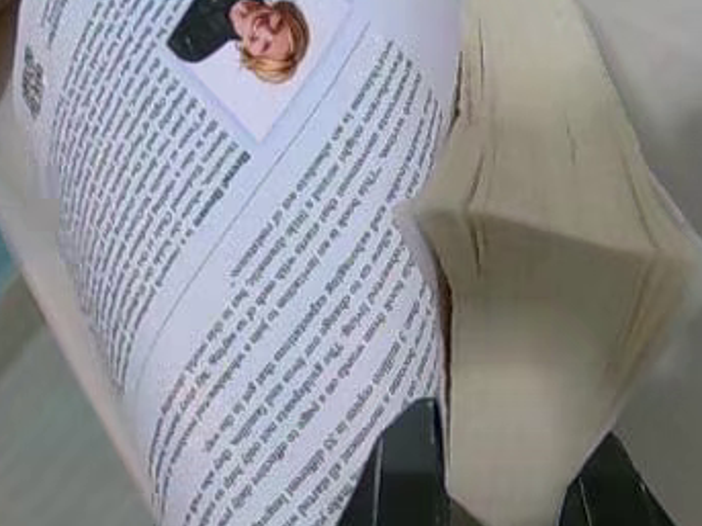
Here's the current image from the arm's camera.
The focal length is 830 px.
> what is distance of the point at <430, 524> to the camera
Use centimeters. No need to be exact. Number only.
7
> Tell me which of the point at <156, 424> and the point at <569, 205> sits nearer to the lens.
point at <569, 205>
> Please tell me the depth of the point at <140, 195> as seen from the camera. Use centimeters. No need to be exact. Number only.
16
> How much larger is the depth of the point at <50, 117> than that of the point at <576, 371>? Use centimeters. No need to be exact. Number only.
12
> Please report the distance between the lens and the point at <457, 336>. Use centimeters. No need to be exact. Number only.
8
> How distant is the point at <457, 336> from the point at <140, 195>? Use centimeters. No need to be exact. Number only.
10
